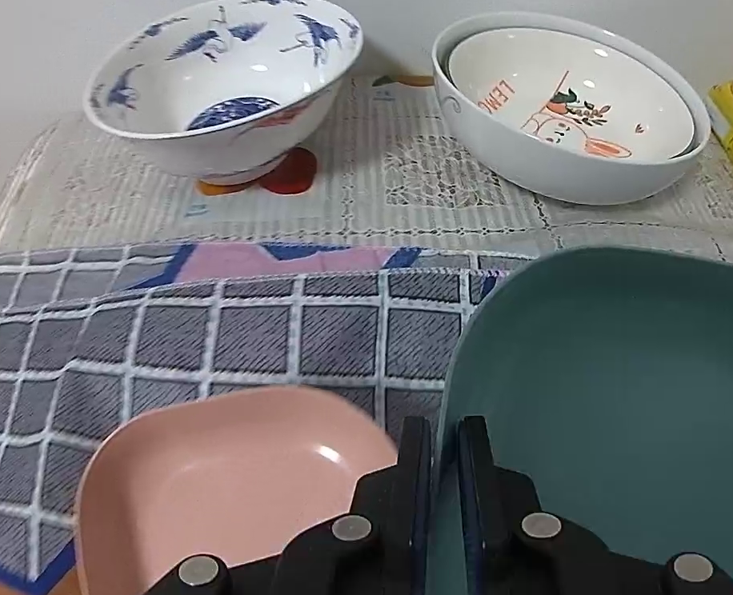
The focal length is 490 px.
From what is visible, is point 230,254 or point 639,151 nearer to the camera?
point 230,254

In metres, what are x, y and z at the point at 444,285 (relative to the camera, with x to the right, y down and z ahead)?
(0.039, -0.006, 0.248)

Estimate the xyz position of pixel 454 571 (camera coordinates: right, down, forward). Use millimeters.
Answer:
(19, 66, 105)

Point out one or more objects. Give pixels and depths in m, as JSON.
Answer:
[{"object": "teal square plate", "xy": [640, 414], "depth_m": 0.137}, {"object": "pink plate", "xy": [224, 495], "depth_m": 0.191}, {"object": "blue-patterned bowl", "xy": [224, 94], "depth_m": 0.342}]

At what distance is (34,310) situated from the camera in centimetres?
25.5

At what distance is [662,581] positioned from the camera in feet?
0.198

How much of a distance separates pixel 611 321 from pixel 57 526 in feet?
0.805

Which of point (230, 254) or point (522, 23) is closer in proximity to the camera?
point (230, 254)

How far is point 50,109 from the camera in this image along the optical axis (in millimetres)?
379

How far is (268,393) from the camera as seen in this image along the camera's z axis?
19.0cm

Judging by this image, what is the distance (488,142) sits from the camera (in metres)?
0.261

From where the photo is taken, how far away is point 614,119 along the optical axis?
1.086 feet

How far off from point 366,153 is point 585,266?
0.735 feet

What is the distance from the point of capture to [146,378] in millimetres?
221

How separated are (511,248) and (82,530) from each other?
26.1cm

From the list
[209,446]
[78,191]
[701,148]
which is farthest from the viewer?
[78,191]

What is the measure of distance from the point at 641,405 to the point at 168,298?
0.729ft

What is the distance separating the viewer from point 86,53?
0.346 metres
